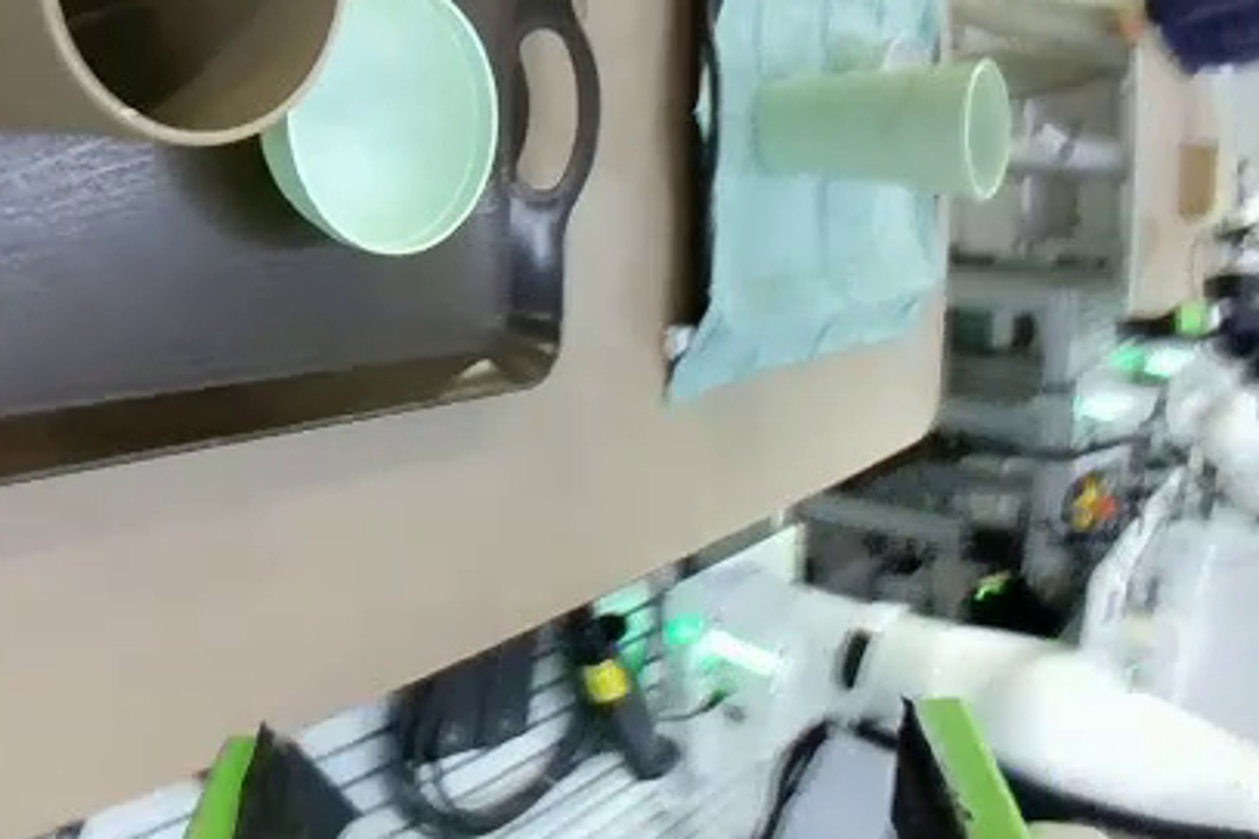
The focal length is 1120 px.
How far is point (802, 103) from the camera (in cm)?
71.5
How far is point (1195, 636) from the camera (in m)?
2.191
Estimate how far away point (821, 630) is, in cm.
99.3
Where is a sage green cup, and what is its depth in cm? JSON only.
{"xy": [917, 128], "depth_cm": 65.8}
